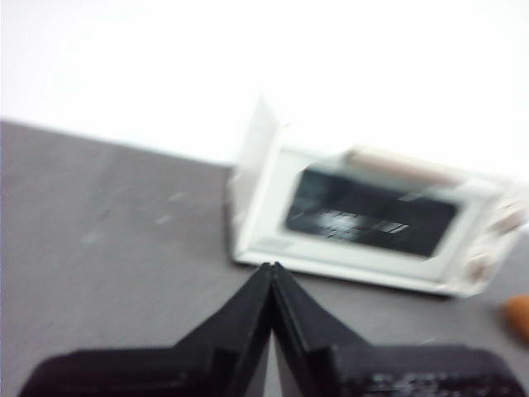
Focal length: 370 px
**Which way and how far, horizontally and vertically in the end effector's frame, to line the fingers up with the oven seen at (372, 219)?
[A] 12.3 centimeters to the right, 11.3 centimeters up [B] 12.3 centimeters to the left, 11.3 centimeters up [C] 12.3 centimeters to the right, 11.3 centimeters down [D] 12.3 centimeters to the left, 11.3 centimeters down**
[C]

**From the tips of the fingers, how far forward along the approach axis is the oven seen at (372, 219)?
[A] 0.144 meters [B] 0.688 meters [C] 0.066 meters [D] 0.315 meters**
[D]

